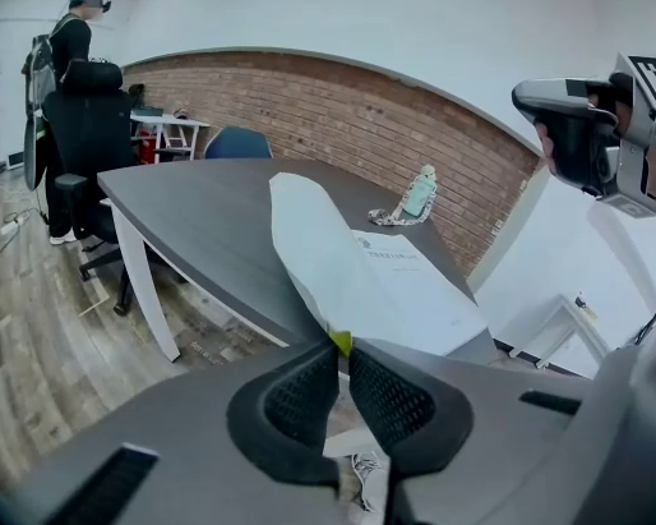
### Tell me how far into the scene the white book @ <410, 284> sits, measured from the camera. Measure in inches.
about 11.9 inches

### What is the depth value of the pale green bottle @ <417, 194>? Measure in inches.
about 31.8 inches

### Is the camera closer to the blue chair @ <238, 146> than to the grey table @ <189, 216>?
no

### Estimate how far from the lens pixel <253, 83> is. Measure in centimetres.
about 123.4 centimetres

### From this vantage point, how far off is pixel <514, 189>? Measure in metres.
about 0.967 metres

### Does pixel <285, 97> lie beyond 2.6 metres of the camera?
no

